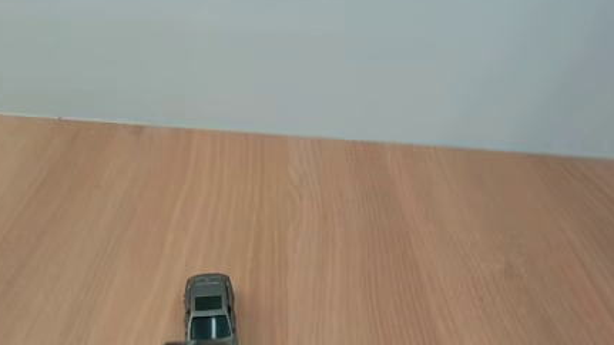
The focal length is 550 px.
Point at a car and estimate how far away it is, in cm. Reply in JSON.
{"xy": [211, 321], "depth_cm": 27.5}
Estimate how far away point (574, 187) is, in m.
0.45
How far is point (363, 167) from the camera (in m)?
0.45
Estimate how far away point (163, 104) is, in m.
0.48
